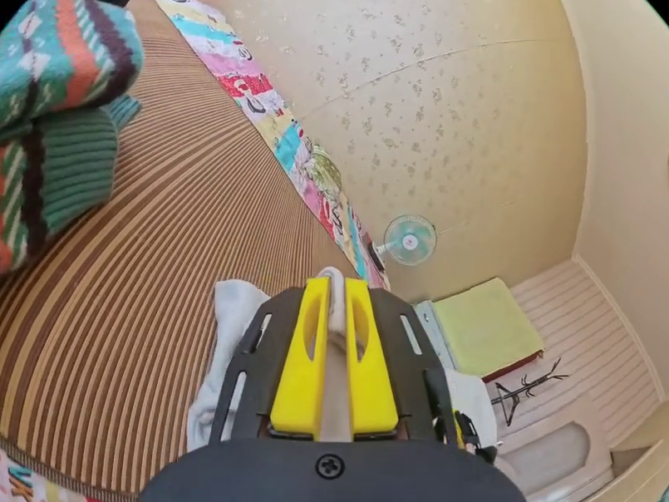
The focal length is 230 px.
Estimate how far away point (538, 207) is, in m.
1.975
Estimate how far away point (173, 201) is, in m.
0.298
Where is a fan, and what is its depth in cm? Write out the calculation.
Pixel: (410, 238)
Edge pixels: (395, 261), (424, 218)
Apparent size = √((424 − 395)² + (261 − 218)²) = 52 px
Real size ≈ 42.4 cm
Distance = focal length × real size / apparent size = 230 × 42.4 / 52 = 187.5 cm
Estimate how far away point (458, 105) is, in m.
1.333
